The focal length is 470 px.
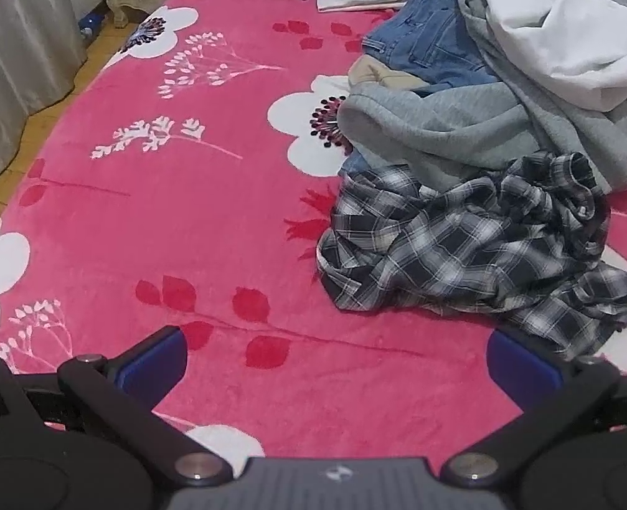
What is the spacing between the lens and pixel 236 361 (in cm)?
49.5

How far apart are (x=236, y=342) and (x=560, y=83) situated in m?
0.519

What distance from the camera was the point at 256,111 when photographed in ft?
2.242

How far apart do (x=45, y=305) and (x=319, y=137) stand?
1.447 feet

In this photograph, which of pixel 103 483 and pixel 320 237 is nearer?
pixel 103 483

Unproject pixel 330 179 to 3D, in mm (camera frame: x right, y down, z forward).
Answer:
(23, -100, 614)

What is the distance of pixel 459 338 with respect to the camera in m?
0.502

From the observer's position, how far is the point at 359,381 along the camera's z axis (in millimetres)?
482

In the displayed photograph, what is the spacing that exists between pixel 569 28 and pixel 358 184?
373 mm

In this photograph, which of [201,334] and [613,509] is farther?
[201,334]

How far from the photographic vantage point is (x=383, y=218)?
1.753 ft

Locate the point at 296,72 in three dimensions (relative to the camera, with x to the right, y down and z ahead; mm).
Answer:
(-29, -299, 729)

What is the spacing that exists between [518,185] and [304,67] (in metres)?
0.404

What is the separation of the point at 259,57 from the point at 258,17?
0.138 meters

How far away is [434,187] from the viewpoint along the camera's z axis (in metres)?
0.578

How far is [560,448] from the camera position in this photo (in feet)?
0.200

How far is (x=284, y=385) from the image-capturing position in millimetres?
482

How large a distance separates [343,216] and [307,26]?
456 mm

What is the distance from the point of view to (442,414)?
1.508 feet

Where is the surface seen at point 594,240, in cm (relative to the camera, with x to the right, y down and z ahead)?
(34.9, -1.4, 50.5)
